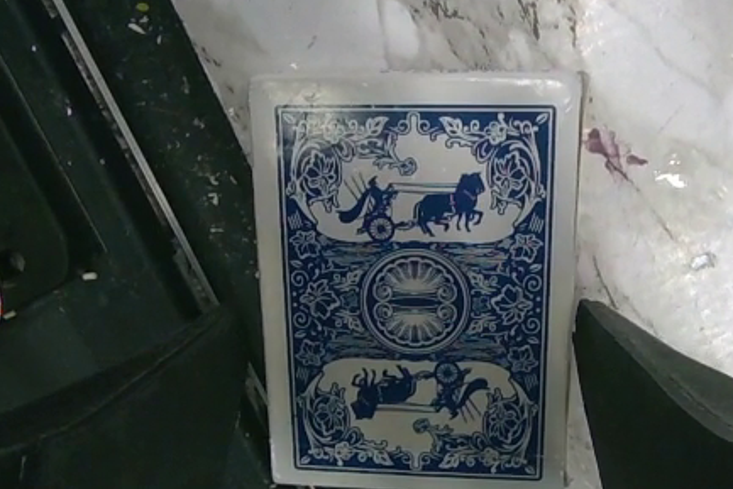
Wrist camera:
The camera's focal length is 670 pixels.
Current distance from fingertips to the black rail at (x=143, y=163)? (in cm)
8.3cm

